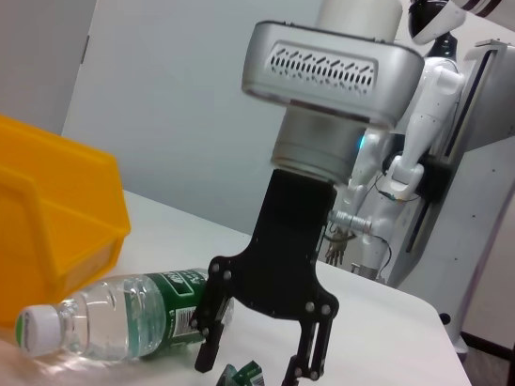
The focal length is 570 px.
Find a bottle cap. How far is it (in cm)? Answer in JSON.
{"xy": [38, 324], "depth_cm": 36.9}
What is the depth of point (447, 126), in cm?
191.4
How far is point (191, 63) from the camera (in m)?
0.869
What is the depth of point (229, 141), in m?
0.895
